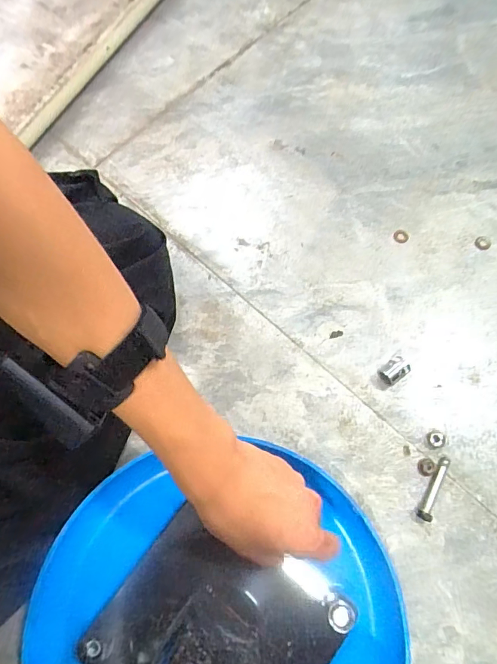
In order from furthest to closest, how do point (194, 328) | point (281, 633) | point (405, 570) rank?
point (194, 328) → point (405, 570) → point (281, 633)

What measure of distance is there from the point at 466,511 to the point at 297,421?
17.1 cm

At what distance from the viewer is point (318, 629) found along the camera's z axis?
32.6 centimetres

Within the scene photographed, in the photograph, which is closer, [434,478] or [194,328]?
[434,478]

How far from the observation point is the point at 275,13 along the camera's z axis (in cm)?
59.5

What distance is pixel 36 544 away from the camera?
13.48 inches

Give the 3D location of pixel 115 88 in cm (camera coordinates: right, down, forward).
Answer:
(-17.3, -31.6, 54.8)

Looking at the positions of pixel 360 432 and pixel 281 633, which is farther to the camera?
pixel 360 432

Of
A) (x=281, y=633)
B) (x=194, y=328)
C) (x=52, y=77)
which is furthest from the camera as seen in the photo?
(x=52, y=77)

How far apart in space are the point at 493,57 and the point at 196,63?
1.323 feet

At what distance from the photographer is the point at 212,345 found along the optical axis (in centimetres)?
43.5

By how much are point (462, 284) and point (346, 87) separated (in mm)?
300

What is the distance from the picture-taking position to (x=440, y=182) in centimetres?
50.0

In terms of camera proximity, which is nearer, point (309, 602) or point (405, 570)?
point (309, 602)

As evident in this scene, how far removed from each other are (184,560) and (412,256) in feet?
1.244

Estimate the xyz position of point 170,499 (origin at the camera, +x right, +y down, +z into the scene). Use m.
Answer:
(-0.069, 0.148, 0.374)

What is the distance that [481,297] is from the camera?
45.2 cm

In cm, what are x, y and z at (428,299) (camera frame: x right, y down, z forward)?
(19.3, -3.4, 45.3)

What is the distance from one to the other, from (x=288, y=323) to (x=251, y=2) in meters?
0.487

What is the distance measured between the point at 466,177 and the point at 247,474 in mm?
441

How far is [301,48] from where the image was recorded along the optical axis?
566 mm

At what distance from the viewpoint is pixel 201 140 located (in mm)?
524

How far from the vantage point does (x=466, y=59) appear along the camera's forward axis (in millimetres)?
573
